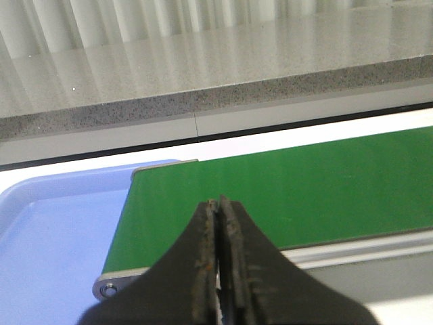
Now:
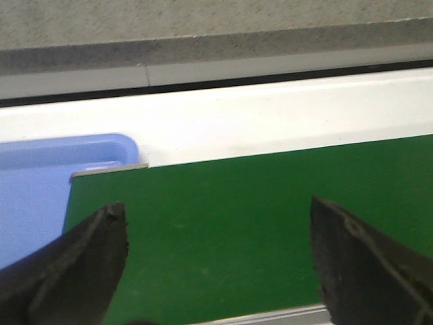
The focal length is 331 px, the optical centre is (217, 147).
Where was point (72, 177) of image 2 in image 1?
[133, 173]
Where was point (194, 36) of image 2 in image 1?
[234, 83]
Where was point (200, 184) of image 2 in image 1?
[245, 167]
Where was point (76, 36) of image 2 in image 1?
[140, 94]
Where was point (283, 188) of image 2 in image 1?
[324, 163]
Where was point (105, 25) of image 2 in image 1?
[163, 86]
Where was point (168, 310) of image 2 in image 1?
hidden
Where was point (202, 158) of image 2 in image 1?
hidden
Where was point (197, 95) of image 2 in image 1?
[239, 138]
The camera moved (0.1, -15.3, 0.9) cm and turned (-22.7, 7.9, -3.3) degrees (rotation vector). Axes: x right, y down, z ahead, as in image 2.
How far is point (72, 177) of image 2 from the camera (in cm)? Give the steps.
Match in image 1: (133, 173)
Lens distortion: small
Corrected for the turn = (133, 173) rotated by (22.7, -7.9, 3.3) degrees = (78, 29)
Shift in y = 29 − 177 = -148 px
Pixels from centre = 29 − 147 = -118 px
Depth = (focal length × move down − pixels from centre × move ahead) ÷ shift = (331 × (-15.3) − (-118) × 0.9) ÷ (-148) = (-5064.3 − (-106.2)) ÷ (-148) = -4958.1 ÷ (-148) = 33.5 cm
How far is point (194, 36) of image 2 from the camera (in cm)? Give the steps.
Match in image 1: (234, 83)
Lens distortion: small
Corrected for the turn = (234, 83) rotated by (22.7, -7.9, 3.3) degrees = (195, -74)
Shift in y = -74 − 36 = -110 px
Pixels from centre = -74 − 147 = -221 px
Depth = (focal length × move down − pixels from centre × move ahead) ÷ shift = (331 × (-15.3) − (-221) × 0.9) ÷ (-110) = (-5064.3 − (-198.9)) ÷ (-110) = -4865.4 ÷ (-110) = 44.2 cm
